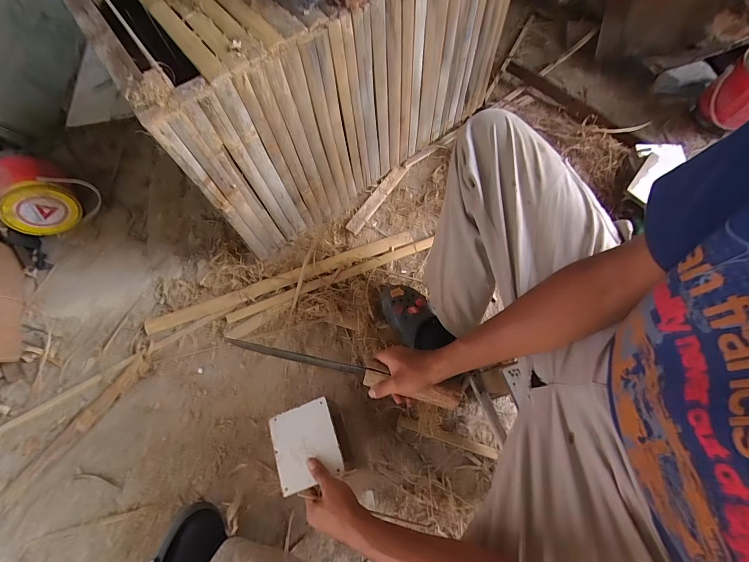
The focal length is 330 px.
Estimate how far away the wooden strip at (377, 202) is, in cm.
86.9
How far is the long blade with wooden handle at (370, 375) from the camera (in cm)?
53.0
